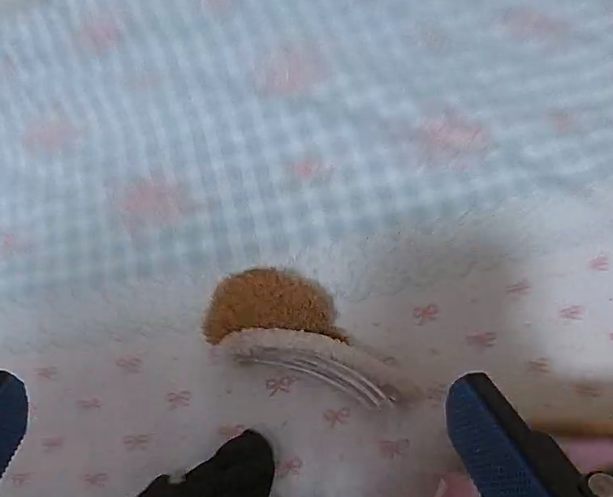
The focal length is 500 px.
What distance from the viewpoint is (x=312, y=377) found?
0.26 metres

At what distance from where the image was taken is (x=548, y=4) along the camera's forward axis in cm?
32.5

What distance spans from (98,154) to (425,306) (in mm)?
234

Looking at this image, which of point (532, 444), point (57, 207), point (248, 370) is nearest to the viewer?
point (532, 444)

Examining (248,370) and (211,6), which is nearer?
(248,370)

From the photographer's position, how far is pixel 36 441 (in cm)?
25.6

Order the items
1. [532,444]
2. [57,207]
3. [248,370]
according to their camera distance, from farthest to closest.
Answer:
1. [57,207]
2. [248,370]
3. [532,444]

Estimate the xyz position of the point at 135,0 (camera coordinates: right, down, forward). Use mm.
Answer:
(-127, -193, 338)

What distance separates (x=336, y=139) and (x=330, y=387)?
5.83 inches

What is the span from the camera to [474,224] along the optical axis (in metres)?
0.28

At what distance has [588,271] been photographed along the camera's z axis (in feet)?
0.87

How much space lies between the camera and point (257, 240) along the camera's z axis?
0.955ft

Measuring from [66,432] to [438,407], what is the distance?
211 millimetres

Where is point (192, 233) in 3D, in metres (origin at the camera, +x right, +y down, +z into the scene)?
(-0.068, -0.009, 0.296)

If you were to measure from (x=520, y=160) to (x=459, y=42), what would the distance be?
9.6 centimetres

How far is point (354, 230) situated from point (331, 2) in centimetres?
17.2

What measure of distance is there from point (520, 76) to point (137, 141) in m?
0.27

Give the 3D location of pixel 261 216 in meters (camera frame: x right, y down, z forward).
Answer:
(-0.027, -0.019, 0.296)

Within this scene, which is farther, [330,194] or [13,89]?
[13,89]

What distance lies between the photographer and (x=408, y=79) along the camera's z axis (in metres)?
0.32

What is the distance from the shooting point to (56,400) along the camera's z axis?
0.869 feet

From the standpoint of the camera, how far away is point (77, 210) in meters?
0.31

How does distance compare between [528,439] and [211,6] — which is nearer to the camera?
[528,439]
